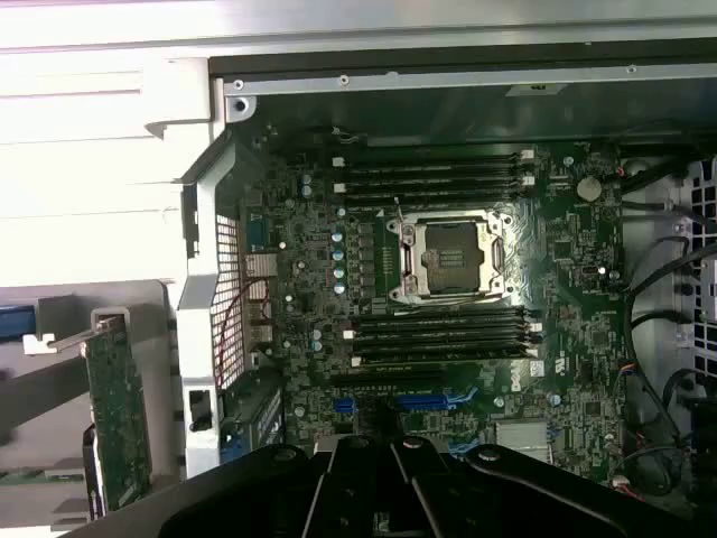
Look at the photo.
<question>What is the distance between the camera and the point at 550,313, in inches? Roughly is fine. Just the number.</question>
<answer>14</answer>
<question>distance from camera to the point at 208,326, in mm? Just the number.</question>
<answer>211</answer>
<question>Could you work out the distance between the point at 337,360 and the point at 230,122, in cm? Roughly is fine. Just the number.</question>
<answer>21</answer>
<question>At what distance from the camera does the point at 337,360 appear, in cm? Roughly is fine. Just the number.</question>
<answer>36</answer>
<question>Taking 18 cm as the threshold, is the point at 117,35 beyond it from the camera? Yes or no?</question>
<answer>Yes</answer>
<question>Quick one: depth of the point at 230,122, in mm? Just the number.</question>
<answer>212</answer>
